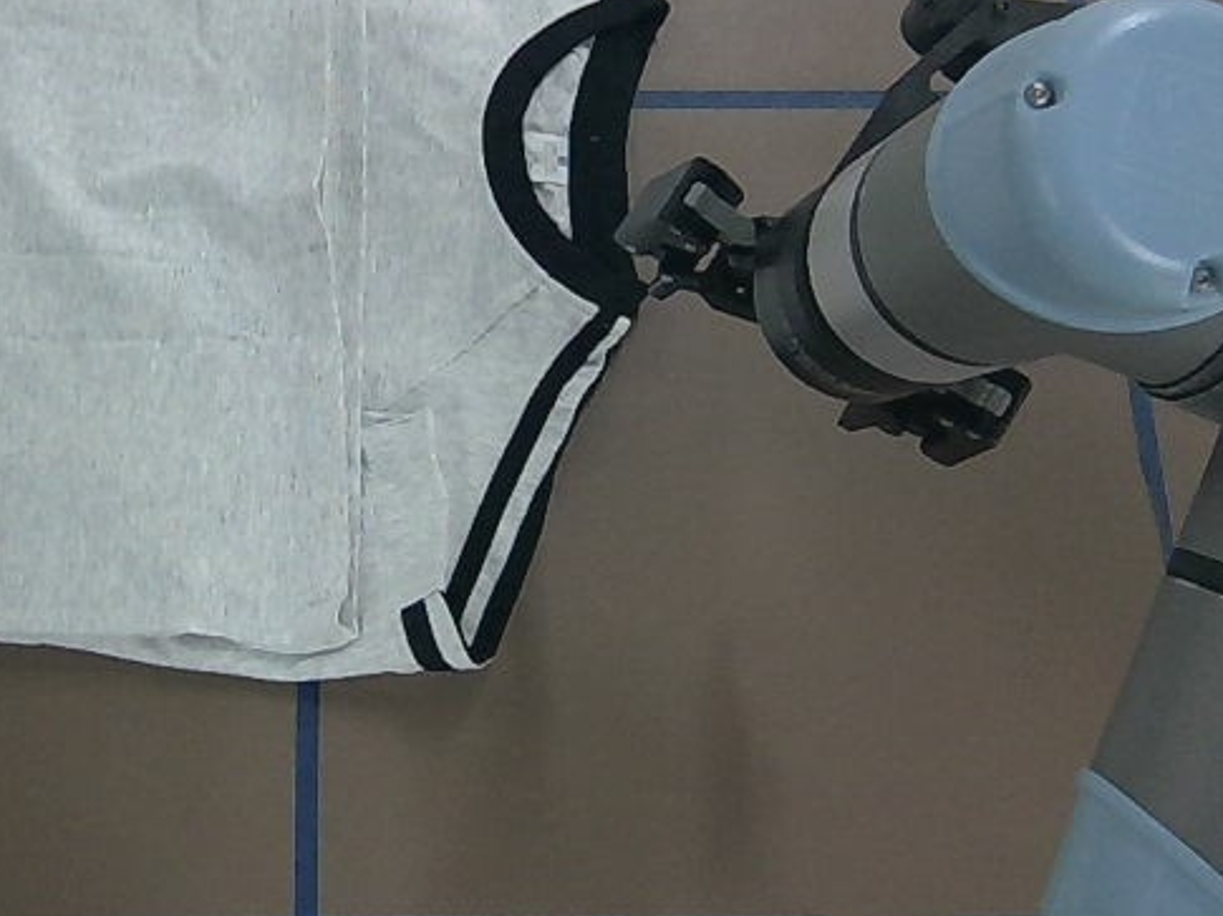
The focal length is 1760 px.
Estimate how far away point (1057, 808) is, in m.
0.781
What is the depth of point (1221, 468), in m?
0.452
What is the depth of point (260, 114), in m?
0.886
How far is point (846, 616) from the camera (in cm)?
81.0
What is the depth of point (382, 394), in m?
0.835
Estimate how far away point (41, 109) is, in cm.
88.7
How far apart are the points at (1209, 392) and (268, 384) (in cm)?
46.1
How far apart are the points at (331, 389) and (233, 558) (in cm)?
9.3
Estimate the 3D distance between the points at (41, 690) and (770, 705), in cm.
32.8
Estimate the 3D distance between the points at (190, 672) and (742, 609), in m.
0.255
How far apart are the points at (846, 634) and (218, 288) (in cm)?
33.4
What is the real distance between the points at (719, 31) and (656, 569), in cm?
28.7
